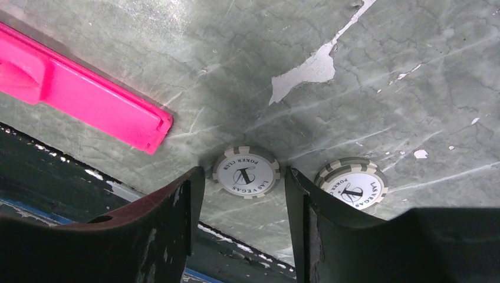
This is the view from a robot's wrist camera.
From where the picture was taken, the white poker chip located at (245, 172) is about 15cm away.
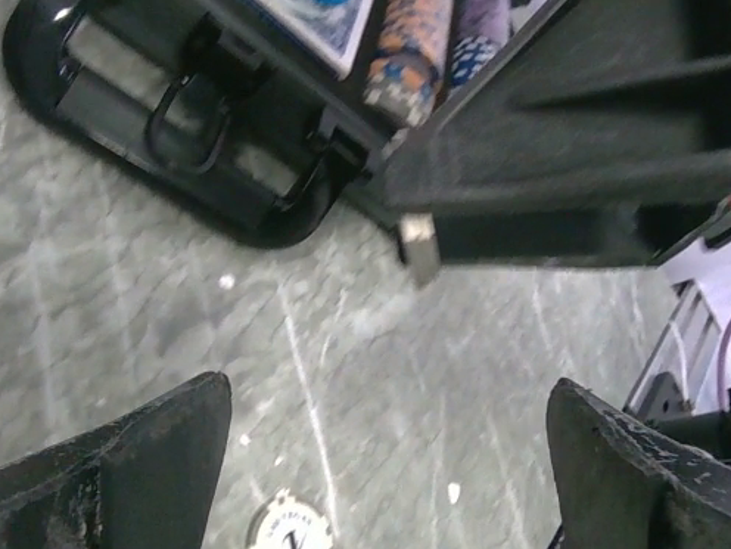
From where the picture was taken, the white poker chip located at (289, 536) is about 26cm away.
